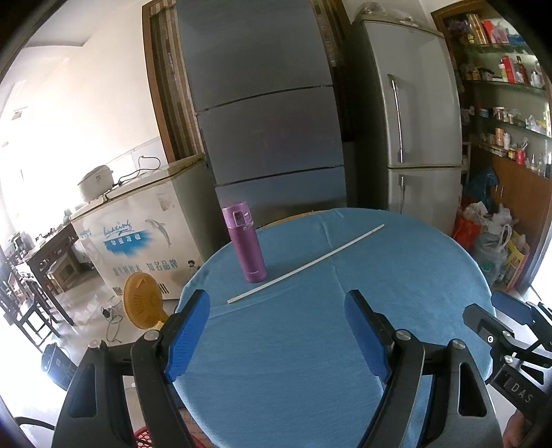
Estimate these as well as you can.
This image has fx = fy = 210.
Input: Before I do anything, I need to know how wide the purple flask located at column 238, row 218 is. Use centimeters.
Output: Edge to edge, the purple flask located at column 238, row 218 spans 6.2 cm.
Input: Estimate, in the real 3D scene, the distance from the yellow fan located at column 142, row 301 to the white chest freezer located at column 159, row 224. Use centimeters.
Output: The estimated distance from the white chest freezer located at column 159, row 224 to the yellow fan located at column 142, row 301 is 43.9 cm.
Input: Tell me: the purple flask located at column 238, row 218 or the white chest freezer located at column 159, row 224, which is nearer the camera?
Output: In this photo, of the purple flask located at column 238, row 218 and the white chest freezer located at column 159, row 224, the one closer to the camera is the purple flask.
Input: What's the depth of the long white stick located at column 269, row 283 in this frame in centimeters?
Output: The long white stick located at column 269, row 283 sits 55.8 cm from the camera.
